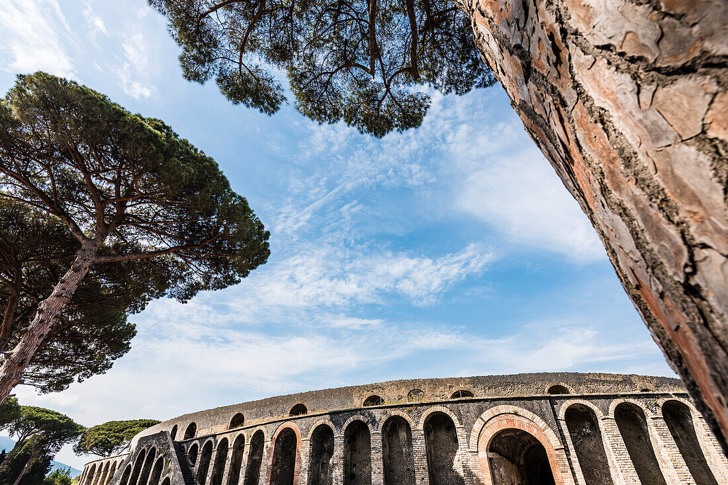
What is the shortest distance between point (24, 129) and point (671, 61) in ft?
42.9

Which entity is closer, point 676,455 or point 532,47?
point 532,47

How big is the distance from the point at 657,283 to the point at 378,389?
1825 cm

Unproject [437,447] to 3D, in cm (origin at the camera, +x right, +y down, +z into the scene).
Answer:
(280, 777, 1255)

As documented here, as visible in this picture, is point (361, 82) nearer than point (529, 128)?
No

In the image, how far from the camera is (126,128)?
29.3 ft

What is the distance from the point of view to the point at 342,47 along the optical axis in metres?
7.97

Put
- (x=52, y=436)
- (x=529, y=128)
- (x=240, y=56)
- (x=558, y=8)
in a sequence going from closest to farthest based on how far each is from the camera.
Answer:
(x=558, y=8), (x=529, y=128), (x=240, y=56), (x=52, y=436)

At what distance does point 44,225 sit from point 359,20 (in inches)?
496

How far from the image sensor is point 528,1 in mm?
1123

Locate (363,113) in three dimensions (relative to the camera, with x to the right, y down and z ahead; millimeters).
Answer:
(-26, -3345, 8547)

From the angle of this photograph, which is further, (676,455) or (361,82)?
(676,455)

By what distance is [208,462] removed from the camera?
17922 mm

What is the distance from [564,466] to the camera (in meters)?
10.2

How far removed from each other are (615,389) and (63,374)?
24211mm

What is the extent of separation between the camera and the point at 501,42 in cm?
134

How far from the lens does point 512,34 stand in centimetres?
125

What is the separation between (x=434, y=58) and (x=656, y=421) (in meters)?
13.6

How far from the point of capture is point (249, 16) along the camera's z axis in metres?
7.55

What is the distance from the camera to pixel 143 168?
974cm

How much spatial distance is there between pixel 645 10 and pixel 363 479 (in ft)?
53.5

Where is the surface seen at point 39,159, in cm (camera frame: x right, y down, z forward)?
(-951, -243, 969)

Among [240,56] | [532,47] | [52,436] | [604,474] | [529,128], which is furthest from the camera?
[52,436]
